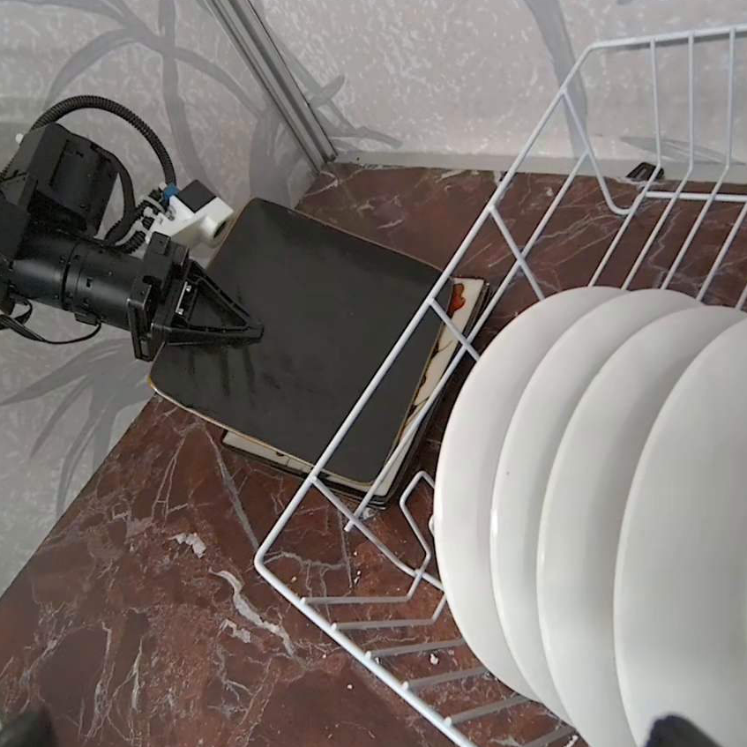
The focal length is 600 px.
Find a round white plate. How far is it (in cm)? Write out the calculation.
Location: (623, 398)
Endpoints: (571, 721), (666, 317)
Apparent span = sqrt((666 - 571)^2 + (721 - 317)^2) = 415 px
Actual span ≈ 15.7 cm
Depth = focal length * actual span / apparent span = 600 * 15.7 / 415 = 22.7 cm
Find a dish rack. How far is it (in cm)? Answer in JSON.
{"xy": [718, 221], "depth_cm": 46.4}
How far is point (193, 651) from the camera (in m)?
0.506
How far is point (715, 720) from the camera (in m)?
0.214
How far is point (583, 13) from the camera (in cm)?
49.0
